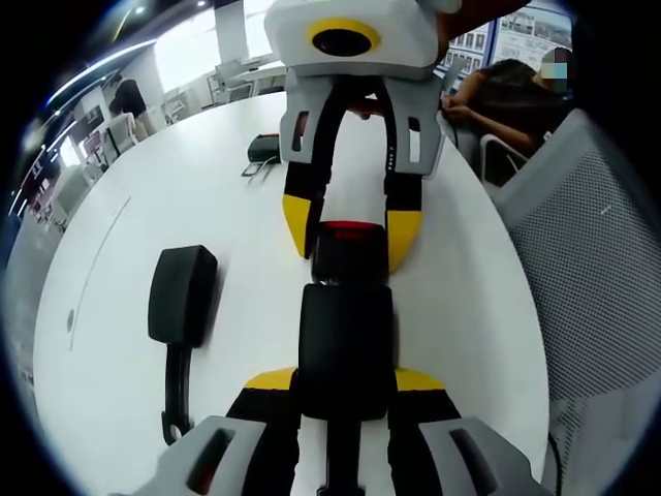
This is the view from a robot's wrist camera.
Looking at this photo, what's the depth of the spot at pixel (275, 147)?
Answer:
About 216 mm.
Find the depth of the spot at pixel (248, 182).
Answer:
I'd estimate 217 mm.
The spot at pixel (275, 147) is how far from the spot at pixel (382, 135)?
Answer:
Around 153 mm.
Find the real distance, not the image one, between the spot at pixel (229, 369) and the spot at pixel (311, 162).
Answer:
Approximately 143 mm.
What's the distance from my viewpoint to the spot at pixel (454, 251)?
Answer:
It's roughly 163 mm from the lens.
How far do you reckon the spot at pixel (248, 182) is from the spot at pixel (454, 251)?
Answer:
Around 222 mm.
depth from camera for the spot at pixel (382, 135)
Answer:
268 mm or so.
